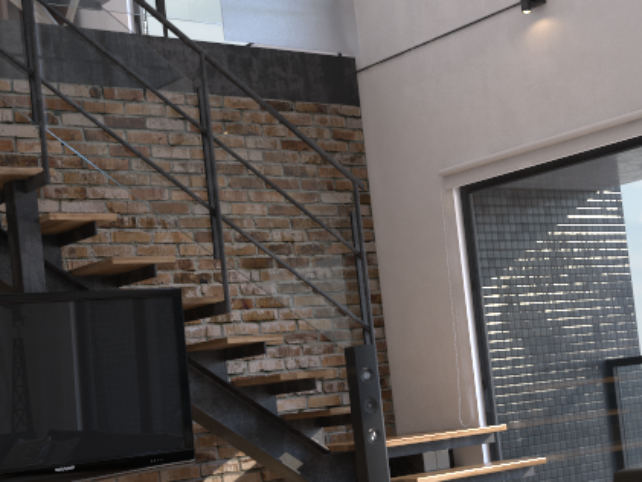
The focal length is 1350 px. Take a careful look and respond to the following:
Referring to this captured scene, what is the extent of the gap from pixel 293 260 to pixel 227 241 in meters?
0.36

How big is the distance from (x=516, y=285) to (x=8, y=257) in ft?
8.53

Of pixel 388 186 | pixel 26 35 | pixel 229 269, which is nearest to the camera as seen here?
pixel 26 35

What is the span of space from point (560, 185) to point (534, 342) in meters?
0.83

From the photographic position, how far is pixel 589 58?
6.56 metres

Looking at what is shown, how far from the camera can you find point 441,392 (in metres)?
7.42

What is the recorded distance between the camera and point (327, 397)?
24.5ft

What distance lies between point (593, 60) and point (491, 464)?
207cm

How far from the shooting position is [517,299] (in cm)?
705

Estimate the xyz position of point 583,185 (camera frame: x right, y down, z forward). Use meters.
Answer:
(1.31, -0.28, 6.68)

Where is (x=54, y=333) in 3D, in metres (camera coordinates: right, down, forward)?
(-1.06, 0.37, 5.53)

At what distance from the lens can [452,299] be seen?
735 cm

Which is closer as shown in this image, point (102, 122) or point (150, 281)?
point (102, 122)

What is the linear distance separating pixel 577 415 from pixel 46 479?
2706 millimetres

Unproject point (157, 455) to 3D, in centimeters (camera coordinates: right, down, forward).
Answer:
(-68, 90, 572)

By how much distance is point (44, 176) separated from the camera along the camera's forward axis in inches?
219

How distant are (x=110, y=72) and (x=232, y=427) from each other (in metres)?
1.80

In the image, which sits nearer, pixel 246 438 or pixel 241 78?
pixel 246 438

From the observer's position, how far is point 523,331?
7.01 m

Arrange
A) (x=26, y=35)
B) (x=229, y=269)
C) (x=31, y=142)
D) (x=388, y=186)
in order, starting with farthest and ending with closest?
1. (x=388, y=186)
2. (x=229, y=269)
3. (x=31, y=142)
4. (x=26, y=35)

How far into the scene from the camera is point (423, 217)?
7.54m

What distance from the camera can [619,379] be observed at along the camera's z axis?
21.3ft

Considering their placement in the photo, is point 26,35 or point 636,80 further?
point 636,80
